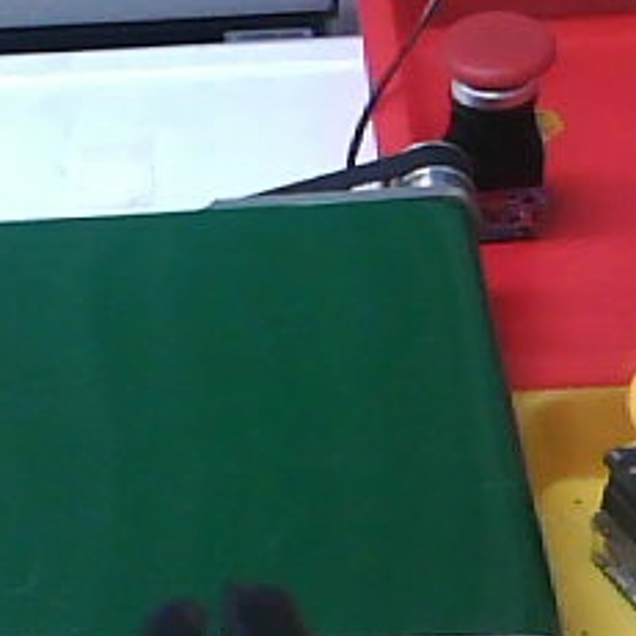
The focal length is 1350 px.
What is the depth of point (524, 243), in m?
0.484
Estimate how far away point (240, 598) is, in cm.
10.9
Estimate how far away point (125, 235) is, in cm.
39.8
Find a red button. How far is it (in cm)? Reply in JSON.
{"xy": [499, 48], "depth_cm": 43.9}
